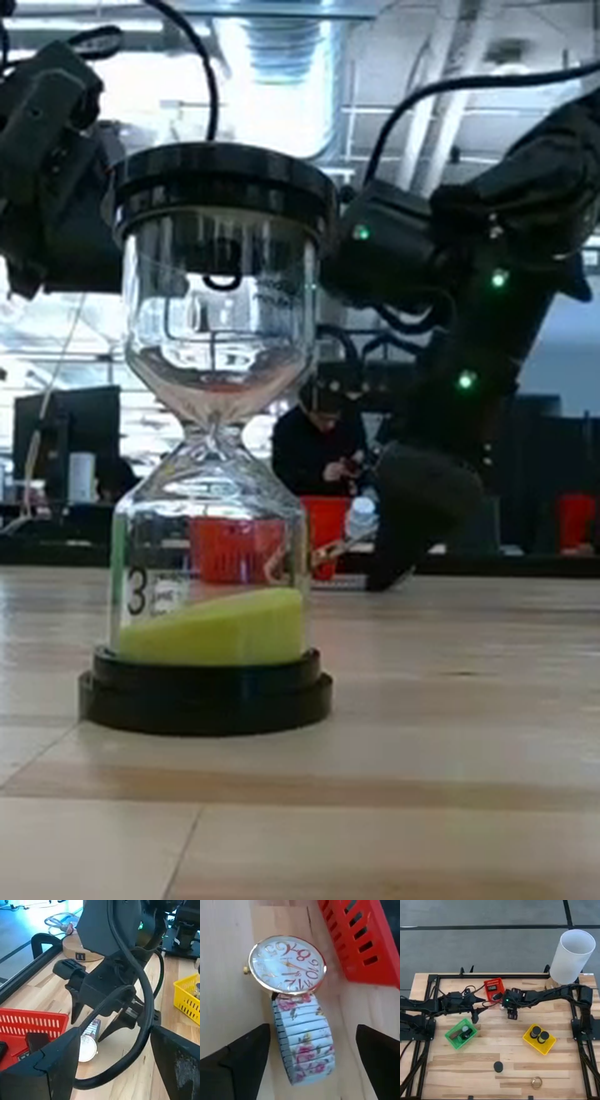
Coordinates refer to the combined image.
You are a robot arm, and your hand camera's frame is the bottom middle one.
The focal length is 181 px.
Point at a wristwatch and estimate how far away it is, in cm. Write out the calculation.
Position in the image: (295, 1005)
Edges: (271, 936), (329, 1074)
Span in pixels = sqrt((329 - 271)^2 + (1074 - 936)^2) = 150 px
Physical span ≈ 7.7 cm
Depth = focal length * physical span / span in pixels = 181 * 7.7 / 150 = 9.3 cm
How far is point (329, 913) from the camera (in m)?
0.111
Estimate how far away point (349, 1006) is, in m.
0.129
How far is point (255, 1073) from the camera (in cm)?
8.1
